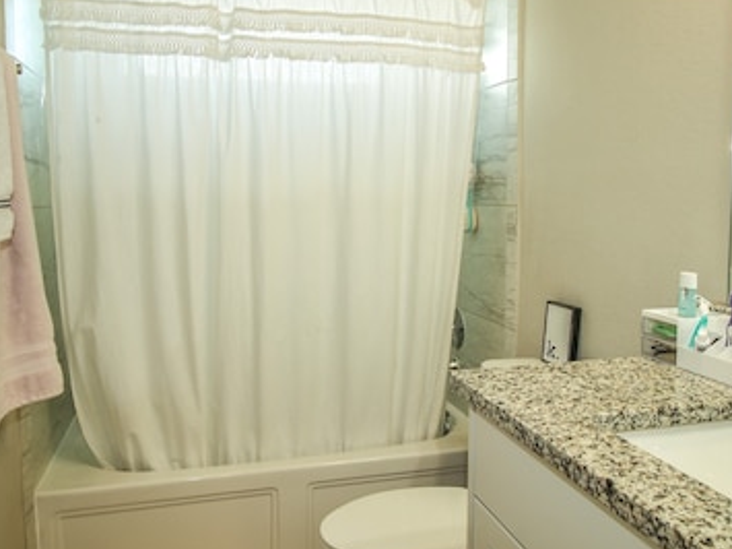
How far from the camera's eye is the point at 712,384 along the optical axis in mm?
1058

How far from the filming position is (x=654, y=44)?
133 cm

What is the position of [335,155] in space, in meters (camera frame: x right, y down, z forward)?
(-0.11, -0.41, 1.89)

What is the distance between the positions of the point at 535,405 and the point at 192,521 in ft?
4.29

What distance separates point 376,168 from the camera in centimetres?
192

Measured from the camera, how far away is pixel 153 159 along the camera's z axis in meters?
1.73

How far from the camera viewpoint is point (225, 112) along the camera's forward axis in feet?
5.83

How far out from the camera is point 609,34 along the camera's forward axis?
1463mm

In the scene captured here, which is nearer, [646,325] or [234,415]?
[646,325]

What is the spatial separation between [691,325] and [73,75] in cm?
178

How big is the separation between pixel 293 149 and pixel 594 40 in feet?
3.15

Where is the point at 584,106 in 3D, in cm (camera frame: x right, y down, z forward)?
(62, -48, 157)

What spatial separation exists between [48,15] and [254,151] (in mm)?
725

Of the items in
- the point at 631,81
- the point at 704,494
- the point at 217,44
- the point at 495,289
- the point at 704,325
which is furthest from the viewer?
the point at 495,289

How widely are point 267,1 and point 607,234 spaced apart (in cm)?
128

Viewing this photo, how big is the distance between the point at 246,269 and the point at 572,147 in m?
1.09

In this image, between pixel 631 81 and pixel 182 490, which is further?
pixel 182 490

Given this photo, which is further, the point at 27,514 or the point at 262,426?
the point at 262,426

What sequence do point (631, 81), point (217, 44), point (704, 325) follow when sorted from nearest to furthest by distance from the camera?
point (704, 325) < point (631, 81) < point (217, 44)

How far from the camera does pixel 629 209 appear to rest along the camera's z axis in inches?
56.0

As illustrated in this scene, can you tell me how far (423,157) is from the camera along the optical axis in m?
1.95

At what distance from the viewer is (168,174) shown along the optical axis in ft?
5.75

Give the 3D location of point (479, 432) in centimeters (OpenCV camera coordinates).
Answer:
(21, 30, 107)
